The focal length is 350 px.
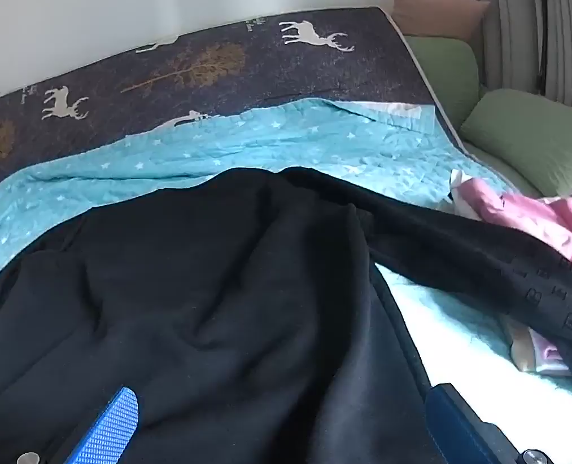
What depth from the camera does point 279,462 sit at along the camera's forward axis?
0.527 feet

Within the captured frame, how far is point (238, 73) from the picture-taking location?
3.571ft

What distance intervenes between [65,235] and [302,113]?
71.4 cm

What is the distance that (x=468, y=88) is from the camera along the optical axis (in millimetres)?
1178

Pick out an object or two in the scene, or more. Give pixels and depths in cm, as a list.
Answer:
- black sweatshirt (223, 318): 27.0 cm
- turquoise quilt (179, 150): 86.9 cm

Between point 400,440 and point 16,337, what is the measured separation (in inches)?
15.46

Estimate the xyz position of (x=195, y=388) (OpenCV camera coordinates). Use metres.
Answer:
(-0.062, 0.105, 0.213)

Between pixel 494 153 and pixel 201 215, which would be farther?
pixel 494 153

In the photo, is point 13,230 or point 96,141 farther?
point 96,141

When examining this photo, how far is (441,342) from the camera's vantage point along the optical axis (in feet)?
0.869

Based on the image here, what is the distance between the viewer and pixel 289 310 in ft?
0.883

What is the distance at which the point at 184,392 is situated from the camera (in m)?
0.211

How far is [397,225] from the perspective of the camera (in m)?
0.380

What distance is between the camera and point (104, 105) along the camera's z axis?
42.54 inches

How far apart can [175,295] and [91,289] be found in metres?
0.102

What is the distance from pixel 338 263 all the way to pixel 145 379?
0.614 ft

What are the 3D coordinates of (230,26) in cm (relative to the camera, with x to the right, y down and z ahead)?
(-21.0, -82.2, 119.1)

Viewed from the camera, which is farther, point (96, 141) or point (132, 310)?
point (96, 141)
